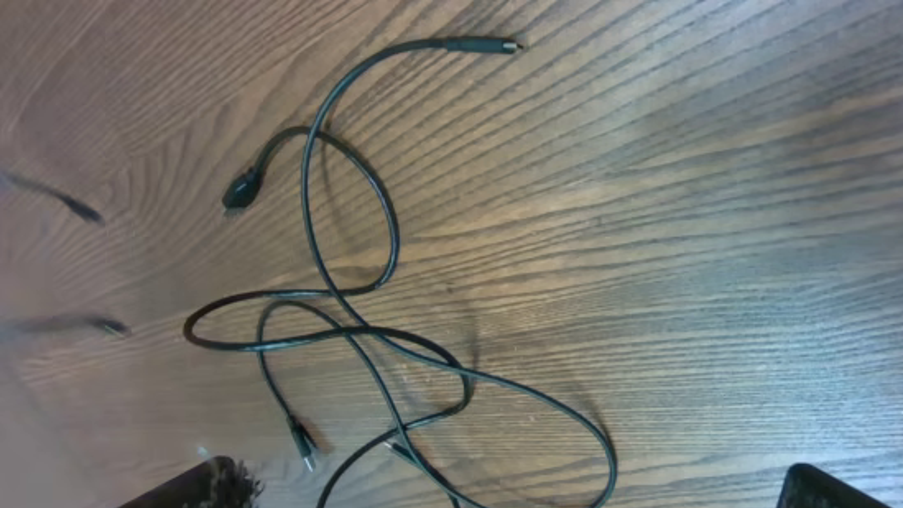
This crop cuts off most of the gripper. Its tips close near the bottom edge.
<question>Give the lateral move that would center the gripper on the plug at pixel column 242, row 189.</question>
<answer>In the left-right direction, the plug at pixel column 242, row 189 is displaced from the claw by 19.3 centimeters left.</answer>
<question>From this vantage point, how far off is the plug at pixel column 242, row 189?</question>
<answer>The plug at pixel column 242, row 189 sits 36.4 centimeters from the camera.</answer>
